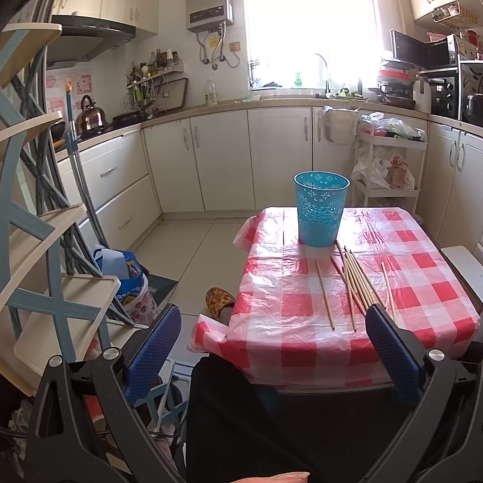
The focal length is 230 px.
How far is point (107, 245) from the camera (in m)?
0.730
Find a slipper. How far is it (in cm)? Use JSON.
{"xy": [218, 299], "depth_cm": 85.3}
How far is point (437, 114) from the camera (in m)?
1.049
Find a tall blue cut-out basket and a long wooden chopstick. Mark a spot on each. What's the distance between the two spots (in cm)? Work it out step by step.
Tall blue cut-out basket: pixel (321, 191), depth ≈ 46.4 cm
Long wooden chopstick: pixel (315, 259), depth ≈ 51.8 cm
Gap in the image plane ≈ 14.4 cm
Depth gap = 51.8 − 46.4 = 5.4 cm
Distance = √(gap in the image plane² + depth gap²) = √(14.4² + 5.4²) = 15.4 cm
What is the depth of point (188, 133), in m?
1.248
